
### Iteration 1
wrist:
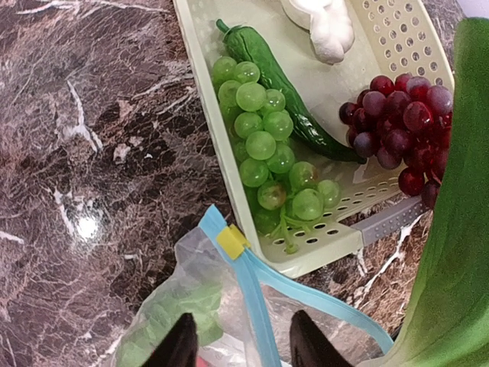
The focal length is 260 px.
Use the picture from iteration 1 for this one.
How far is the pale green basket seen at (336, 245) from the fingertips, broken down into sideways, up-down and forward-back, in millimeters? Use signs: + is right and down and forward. [51, -2, 47]
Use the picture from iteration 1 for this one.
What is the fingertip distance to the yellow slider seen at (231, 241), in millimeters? 39

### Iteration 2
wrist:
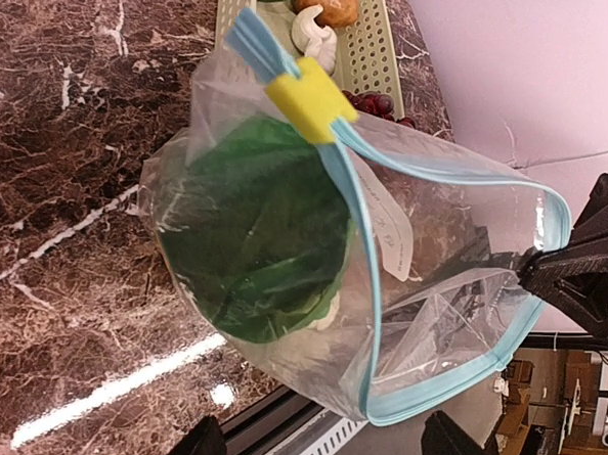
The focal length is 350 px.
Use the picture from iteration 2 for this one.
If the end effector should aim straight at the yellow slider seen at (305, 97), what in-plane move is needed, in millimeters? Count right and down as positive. [-5, -87]
